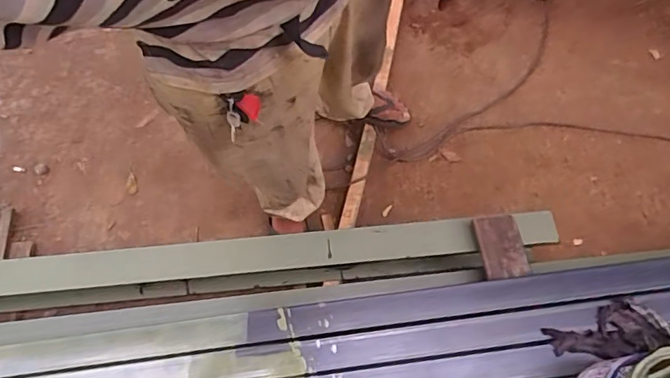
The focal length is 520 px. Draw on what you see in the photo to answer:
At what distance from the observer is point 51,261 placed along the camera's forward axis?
1.30 metres

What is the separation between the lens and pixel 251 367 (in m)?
0.96

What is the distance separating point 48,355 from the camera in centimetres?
88.3

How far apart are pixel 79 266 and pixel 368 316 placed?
78.7cm

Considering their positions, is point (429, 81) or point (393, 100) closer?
point (393, 100)

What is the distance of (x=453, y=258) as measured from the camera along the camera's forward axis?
1185mm

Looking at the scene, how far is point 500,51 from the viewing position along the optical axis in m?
1.64

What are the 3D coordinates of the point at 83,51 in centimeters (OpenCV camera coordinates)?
(-78.7, -42.8, 156.8)

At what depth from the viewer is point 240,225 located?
1401 millimetres

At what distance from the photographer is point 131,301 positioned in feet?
3.90

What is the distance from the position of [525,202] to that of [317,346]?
73.5 cm

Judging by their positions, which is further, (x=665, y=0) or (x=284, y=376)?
(x=665, y=0)

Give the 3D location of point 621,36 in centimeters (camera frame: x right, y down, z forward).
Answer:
(92.1, -49.4, 168.0)

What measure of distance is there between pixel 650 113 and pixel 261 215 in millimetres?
1168

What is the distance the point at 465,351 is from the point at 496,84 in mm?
883

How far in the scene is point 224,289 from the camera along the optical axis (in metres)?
1.24

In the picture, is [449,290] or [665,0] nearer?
[449,290]

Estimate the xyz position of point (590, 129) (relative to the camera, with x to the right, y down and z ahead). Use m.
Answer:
(0.739, -0.174, 1.525)

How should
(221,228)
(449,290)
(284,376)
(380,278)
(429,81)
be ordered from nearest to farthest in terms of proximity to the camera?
(284,376) < (449,290) < (380,278) < (221,228) < (429,81)

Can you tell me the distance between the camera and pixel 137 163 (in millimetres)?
1432

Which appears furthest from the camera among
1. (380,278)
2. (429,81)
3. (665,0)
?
(665,0)

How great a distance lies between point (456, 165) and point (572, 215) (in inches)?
12.68

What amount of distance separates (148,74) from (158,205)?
32.93 inches
